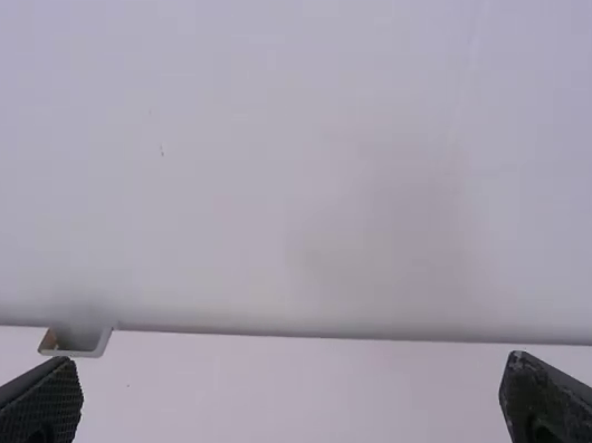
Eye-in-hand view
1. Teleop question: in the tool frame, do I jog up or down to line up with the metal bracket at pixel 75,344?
down
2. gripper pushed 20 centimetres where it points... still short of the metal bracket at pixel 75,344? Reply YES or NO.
YES
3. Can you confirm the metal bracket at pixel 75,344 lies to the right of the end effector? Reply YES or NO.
NO
